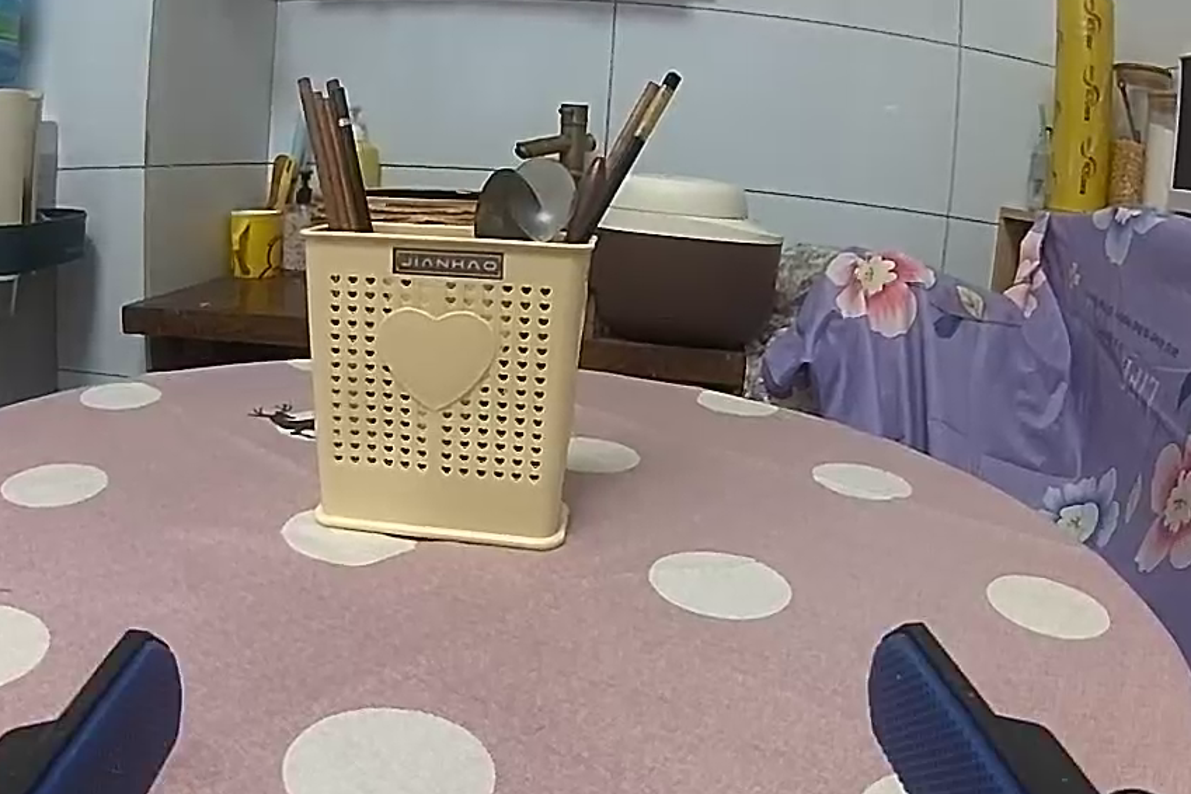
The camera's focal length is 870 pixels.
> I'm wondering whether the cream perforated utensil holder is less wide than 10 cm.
No.
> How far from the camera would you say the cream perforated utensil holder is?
~41.6 cm.
